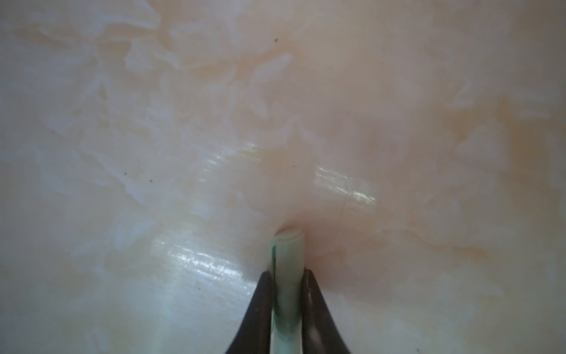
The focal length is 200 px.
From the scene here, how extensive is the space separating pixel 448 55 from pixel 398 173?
0.050m

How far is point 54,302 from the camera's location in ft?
0.334

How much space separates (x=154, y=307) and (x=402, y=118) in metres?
0.148

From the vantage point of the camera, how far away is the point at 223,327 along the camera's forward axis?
0.336ft

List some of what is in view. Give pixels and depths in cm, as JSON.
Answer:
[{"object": "pale sage pen cap", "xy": [289, 248], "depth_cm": 8.7}]

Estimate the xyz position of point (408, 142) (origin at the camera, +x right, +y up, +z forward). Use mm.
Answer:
(54, 11, 87)

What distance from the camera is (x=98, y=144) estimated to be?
90 millimetres

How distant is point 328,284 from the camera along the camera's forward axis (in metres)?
0.098

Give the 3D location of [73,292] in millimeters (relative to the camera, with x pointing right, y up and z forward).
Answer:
(-108, -59, 101)

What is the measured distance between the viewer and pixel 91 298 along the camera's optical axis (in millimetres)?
101

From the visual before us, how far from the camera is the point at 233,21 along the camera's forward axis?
0.081 m

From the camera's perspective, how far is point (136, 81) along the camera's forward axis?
0.085 metres

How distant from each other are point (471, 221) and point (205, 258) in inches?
5.03

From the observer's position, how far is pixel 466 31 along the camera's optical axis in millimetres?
81
